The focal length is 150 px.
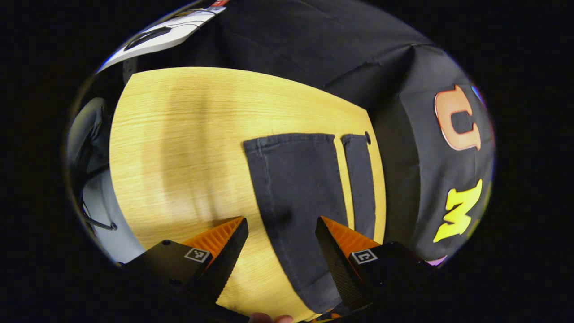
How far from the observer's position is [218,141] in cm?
16.0

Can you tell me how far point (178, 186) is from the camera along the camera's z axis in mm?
121

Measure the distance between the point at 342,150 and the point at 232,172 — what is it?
0.871 feet

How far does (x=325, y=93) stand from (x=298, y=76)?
369 mm

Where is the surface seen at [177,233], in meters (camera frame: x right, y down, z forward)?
(-0.121, 0.087, 0.106)

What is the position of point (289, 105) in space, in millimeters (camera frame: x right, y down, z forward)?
(6, -123, 244)

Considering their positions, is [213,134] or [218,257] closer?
[218,257]

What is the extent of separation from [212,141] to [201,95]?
81 mm

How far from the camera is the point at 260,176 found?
184mm

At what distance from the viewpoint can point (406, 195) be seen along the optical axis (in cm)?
47.0

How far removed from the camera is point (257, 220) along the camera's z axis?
0.563ft

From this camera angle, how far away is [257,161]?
0.18m

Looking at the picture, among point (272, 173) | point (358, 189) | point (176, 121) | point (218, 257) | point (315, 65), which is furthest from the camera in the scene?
point (315, 65)

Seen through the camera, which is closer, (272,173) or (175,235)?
(175,235)

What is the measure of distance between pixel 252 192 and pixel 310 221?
11.8 cm

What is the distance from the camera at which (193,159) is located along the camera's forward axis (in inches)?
5.42

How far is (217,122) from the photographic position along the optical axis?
0.16 meters

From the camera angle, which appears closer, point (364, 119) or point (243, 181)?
point (243, 181)

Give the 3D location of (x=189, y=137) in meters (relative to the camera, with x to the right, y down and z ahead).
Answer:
(-0.112, -0.036, 0.137)

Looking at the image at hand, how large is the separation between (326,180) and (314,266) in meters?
0.20

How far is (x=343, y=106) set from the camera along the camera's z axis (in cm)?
40.1

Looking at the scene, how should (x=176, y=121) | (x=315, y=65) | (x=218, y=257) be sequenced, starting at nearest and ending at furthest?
(x=218, y=257) → (x=176, y=121) → (x=315, y=65)

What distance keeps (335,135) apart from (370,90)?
522mm
